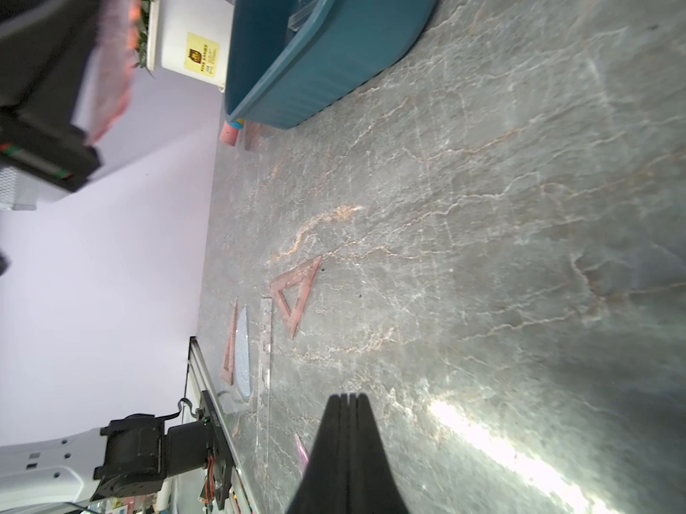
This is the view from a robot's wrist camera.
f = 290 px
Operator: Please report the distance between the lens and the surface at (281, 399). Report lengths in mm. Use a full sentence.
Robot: The range from the camera to the surface at (281, 399) is 289 mm.
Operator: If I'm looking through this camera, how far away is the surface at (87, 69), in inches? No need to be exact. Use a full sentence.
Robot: The camera is separated from the surface at (87, 69) by 5 in.
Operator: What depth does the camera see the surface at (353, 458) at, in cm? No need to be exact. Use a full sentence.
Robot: The surface at (353, 458) has a depth from the camera of 7 cm.
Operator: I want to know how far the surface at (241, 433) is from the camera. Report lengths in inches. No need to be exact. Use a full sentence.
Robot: In this image, the depth of the surface at (241, 433) is roughly 15 in.
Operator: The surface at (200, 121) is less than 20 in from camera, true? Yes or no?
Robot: No.
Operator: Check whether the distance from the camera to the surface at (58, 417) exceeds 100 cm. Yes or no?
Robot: No.
